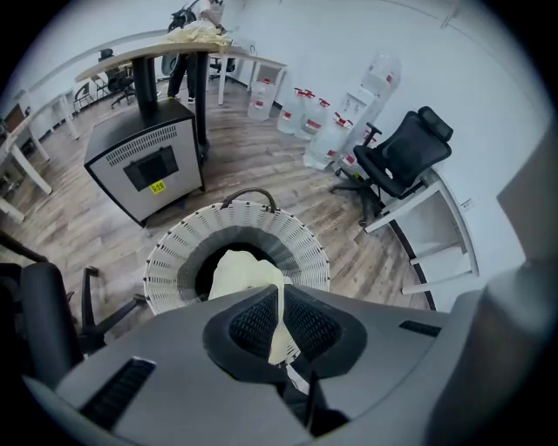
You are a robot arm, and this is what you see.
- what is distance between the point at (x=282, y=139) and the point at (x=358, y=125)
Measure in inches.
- Estimated: 34.3 in.
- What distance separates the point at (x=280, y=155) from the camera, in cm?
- About 127.9 cm from the camera.
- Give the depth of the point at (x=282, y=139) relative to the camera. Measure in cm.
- The camera is 146.0 cm from the point at (x=282, y=139).
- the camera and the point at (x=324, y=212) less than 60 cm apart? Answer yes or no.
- no
